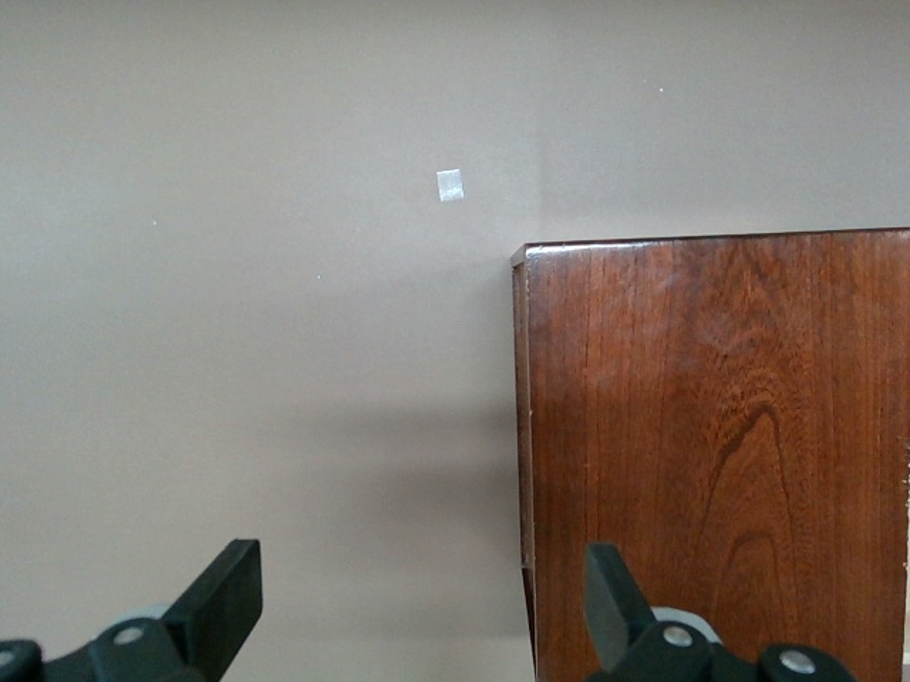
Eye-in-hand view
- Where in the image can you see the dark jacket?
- I can't see the dark jacket here.
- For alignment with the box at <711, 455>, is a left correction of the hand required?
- no
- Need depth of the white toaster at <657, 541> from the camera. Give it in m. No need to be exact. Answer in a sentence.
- I don't see a white toaster.
